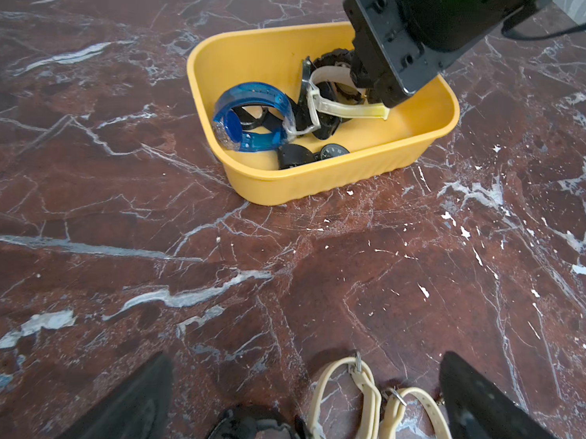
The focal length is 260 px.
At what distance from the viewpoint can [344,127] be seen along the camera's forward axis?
307mm

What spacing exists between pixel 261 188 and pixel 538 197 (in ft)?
1.08

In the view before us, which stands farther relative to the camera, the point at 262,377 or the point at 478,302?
the point at 478,302

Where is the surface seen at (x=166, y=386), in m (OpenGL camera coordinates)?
(-0.044, -0.054, -0.094)

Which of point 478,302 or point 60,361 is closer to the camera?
point 60,361

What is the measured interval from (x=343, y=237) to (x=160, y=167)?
18.9cm

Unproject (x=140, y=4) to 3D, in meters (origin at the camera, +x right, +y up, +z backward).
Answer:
(-0.205, 0.274, -0.369)

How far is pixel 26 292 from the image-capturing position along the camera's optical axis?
0.677 feet

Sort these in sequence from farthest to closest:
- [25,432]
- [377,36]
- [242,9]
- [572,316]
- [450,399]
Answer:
[242,9], [572,316], [25,432], [377,36], [450,399]

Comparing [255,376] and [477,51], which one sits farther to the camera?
[477,51]

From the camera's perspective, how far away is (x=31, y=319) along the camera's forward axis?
7.85 inches

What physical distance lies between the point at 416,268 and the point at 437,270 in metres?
0.02

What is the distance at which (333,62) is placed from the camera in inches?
11.60

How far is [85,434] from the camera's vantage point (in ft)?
0.21

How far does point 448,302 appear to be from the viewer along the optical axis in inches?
9.19

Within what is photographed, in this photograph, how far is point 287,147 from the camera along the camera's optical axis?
0.816 feet

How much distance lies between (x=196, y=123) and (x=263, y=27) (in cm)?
19.4

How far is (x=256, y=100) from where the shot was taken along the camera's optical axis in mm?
224

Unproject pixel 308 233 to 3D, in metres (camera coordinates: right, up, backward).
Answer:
(0.016, -0.012, -0.249)

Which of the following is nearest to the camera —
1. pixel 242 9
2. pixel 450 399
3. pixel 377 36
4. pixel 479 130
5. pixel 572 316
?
pixel 450 399

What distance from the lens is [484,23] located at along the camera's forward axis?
126 mm

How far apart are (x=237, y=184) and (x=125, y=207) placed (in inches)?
4.11

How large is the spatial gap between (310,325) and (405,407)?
9.1cm
